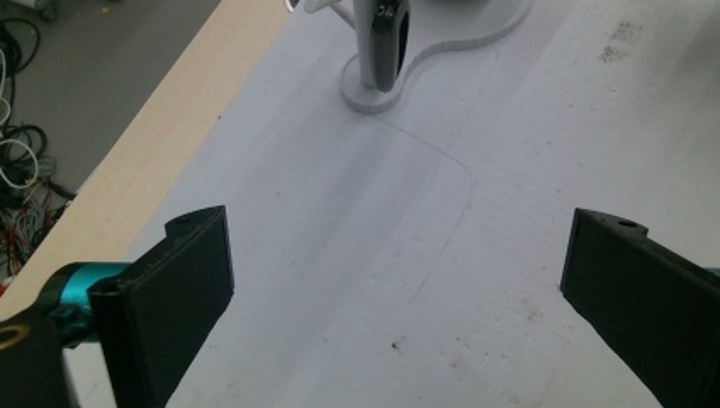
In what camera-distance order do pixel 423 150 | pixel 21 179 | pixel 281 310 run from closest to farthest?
pixel 281 310 → pixel 423 150 → pixel 21 179

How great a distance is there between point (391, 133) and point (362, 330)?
17.7 cm

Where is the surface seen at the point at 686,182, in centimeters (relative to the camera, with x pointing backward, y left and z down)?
(-31.9, -28.7, -1.8)

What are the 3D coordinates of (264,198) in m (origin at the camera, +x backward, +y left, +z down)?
(-0.334, 0.086, -0.005)

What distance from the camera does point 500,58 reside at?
0.36m

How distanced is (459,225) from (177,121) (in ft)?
0.96

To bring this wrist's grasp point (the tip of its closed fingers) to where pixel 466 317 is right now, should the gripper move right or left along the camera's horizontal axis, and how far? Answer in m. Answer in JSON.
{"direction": "right", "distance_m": 0.078}

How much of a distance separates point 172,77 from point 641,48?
473mm

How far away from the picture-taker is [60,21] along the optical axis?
115.5 cm

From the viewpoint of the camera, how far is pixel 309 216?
0.33 meters

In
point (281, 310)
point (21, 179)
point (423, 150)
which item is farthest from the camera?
point (21, 179)

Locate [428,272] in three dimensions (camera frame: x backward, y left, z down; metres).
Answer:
(-0.312, -0.060, 0.059)

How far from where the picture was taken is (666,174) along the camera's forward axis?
32.2cm

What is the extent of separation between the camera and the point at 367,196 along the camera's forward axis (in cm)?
33.1

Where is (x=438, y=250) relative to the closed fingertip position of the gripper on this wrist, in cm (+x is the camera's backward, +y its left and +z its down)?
(-20.4, -5.9, 3.4)

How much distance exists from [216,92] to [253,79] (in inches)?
1.75

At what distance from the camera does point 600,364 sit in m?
0.29

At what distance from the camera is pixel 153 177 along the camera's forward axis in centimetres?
35.1

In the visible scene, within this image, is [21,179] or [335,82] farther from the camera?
[21,179]

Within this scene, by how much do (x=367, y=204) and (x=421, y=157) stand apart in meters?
0.07

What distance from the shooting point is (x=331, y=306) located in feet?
1.01

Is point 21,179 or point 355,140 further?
point 21,179

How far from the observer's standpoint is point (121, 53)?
1102mm

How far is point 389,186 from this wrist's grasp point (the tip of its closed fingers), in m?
0.22

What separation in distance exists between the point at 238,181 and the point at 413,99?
0.18m

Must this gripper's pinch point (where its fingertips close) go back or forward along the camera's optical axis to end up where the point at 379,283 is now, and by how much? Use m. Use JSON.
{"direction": "forward", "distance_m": 0.199}
